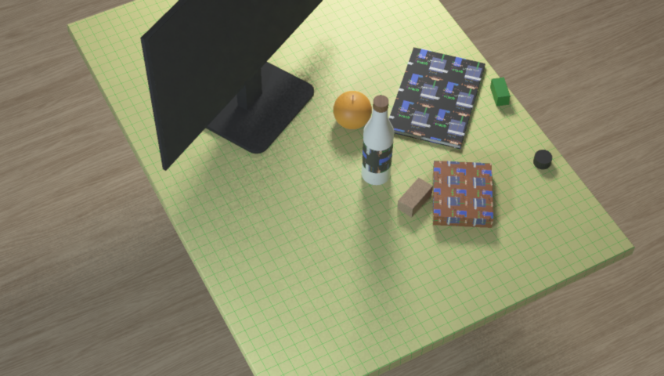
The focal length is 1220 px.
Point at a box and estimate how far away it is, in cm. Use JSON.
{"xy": [462, 194], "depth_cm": 242.5}
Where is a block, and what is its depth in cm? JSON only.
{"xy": [499, 92], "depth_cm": 258.2}
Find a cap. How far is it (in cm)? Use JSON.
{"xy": [543, 159], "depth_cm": 249.1}
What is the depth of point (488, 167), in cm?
246.5
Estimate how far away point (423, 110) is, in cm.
257.3
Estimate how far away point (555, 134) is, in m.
3.634
